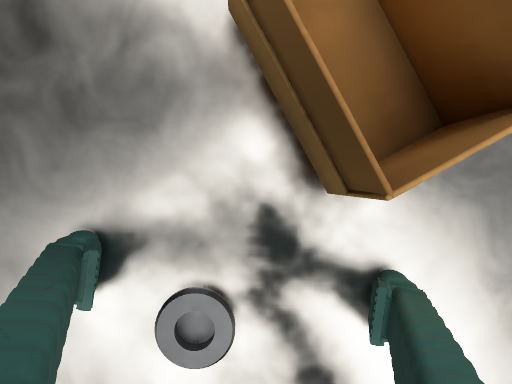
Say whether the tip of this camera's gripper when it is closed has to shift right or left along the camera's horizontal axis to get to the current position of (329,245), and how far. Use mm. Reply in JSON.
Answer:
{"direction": "right", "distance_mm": 67}

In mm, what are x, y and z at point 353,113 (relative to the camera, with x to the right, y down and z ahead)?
(70, -56, 294)

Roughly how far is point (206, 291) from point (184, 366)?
0.05 m

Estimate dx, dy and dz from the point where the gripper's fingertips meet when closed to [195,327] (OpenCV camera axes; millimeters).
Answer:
(-30, 32, 0)

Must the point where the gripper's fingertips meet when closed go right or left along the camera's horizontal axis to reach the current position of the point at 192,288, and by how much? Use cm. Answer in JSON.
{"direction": "left", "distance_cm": 3.1}

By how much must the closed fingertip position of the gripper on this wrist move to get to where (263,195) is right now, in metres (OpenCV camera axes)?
(0.019, -0.063, 0.000)

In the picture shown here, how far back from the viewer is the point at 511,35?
0.20m

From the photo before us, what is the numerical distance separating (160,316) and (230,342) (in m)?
0.05

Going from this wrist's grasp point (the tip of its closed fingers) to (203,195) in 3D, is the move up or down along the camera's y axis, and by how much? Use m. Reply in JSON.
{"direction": "up", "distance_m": 0.063}

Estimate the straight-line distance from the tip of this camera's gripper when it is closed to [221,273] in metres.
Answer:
0.01

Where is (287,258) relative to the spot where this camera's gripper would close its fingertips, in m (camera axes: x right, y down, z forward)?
(0.037, -0.017, 0.002)

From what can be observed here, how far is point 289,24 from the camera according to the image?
185mm

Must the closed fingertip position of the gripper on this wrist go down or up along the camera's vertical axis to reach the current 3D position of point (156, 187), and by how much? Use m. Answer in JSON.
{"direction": "up", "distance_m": 0.068}

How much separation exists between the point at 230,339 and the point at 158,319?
51 millimetres

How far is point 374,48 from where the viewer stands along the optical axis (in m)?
0.29

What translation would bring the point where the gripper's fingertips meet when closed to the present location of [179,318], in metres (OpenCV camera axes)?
(-0.041, 0.026, -0.001)

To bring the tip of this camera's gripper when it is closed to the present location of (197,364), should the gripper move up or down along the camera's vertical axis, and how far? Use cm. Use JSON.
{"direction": "down", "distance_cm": 5.4}

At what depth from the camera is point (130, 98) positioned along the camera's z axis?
290 mm

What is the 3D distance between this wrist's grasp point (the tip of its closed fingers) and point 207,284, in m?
0.02

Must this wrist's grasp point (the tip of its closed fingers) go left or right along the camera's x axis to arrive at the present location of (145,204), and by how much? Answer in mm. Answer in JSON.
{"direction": "left", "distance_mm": 65}
